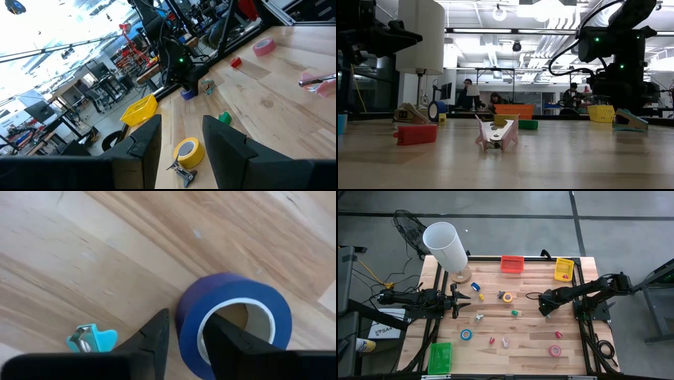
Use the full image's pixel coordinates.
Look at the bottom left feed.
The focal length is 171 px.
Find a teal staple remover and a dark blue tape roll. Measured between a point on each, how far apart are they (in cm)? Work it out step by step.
Teal staple remover: at (92, 339), depth ≈ 10.9 cm
Dark blue tape roll: at (262, 304), depth ≈ 8.7 cm
Offset in the image plane ≈ 10.1 cm
Depth offset = 10.9 − 8.7 = 2.2 cm
Straight-line distance = √(offset in the image plane² + depth offset²) = √(10.1² + 2.2²) = 10.3 cm
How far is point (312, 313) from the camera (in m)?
0.120
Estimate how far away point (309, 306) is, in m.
0.118
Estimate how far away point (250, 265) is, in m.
0.109
